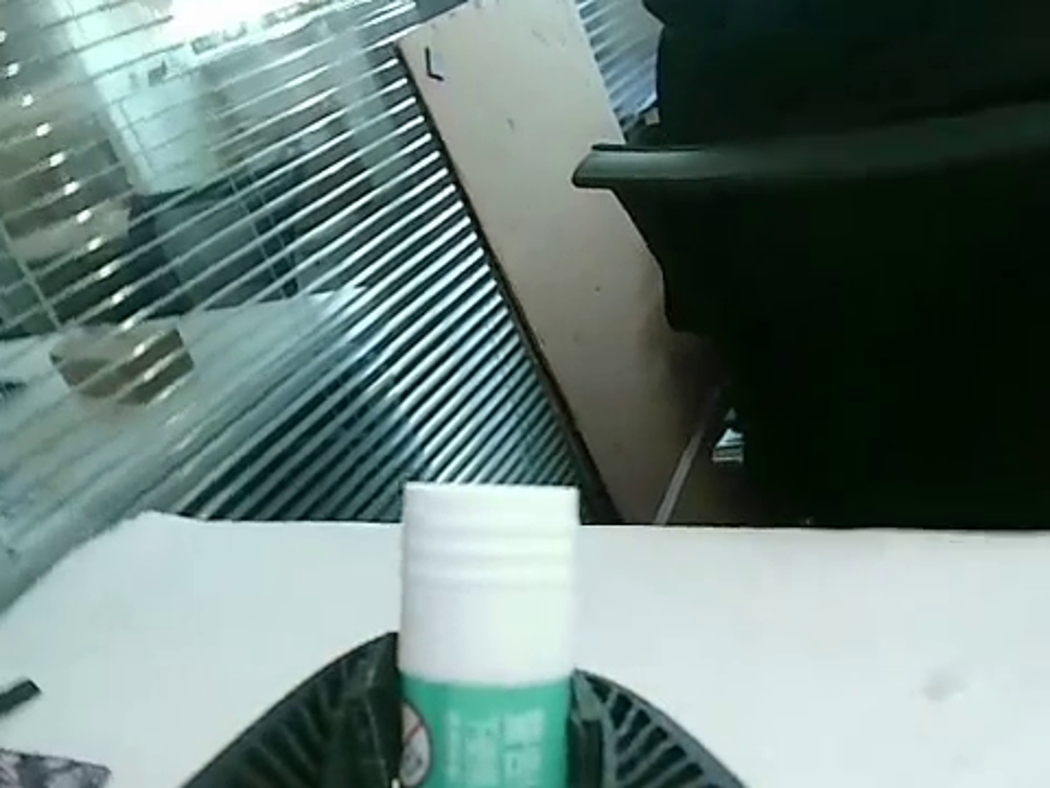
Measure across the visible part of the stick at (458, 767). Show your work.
Real size ≈ 2.1 cm
Edges: (400, 766), (564, 770)
Apparent size = √((564 − 400)² + (770 − 766)²) = 164 px
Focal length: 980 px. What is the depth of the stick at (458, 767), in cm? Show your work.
Depth = focal length × real size / apparent size = 980 × 2.1 / 164 = 12.5 cm
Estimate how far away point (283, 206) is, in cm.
94.2
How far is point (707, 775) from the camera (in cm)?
10.7
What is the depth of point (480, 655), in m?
0.123
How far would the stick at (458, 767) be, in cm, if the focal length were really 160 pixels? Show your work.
Depth = focal length × real size / apparent size = 160 × 2.1 / 164 = 2.0 cm
